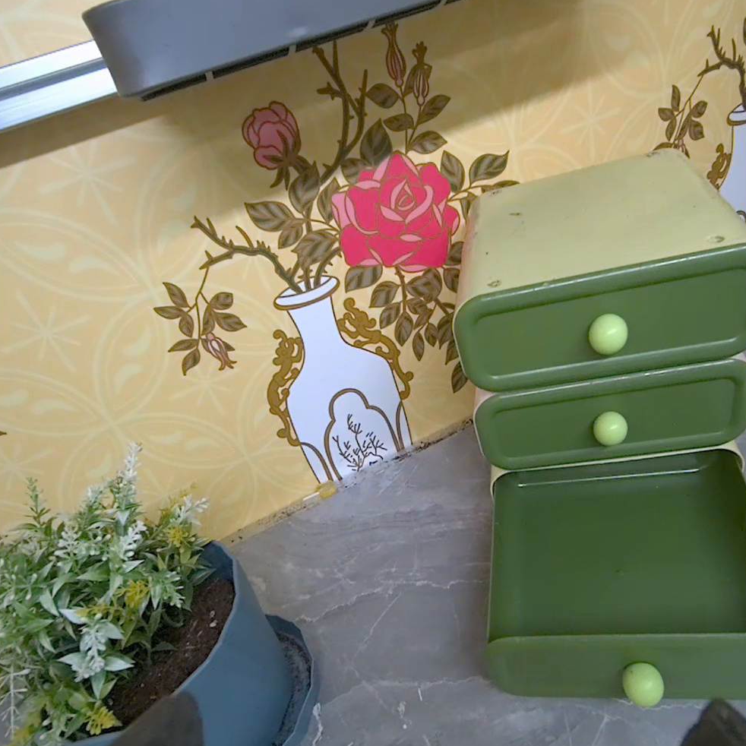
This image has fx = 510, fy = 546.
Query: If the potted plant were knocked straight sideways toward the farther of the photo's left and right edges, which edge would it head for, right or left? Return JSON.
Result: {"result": "right"}
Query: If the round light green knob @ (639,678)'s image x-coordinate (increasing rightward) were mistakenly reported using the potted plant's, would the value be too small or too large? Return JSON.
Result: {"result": "too small"}
